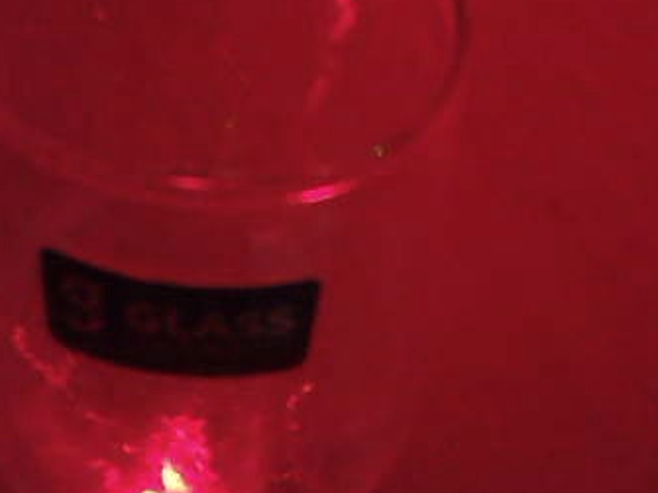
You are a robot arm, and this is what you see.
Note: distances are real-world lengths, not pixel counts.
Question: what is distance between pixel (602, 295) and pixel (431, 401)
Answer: Close to 8.9 centimetres.

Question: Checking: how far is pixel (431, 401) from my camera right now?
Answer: Around 31.8 centimetres.

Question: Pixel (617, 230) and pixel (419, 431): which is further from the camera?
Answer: Pixel (617, 230) lies farther out.

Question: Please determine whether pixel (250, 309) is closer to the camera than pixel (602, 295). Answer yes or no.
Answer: yes

